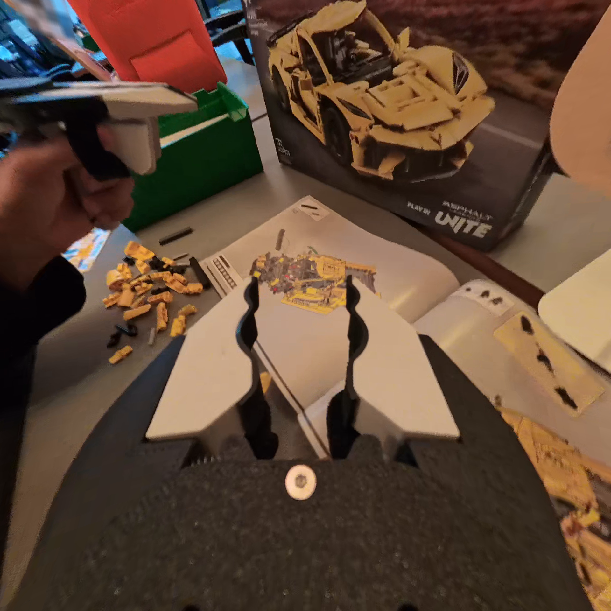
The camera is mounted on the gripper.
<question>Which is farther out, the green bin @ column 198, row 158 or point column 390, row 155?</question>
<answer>the green bin @ column 198, row 158</answer>
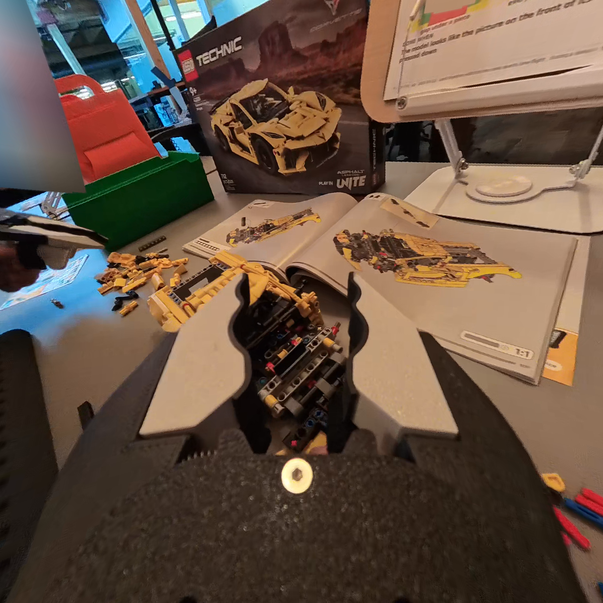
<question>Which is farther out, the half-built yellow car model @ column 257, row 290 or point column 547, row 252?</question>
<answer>point column 547, row 252</answer>
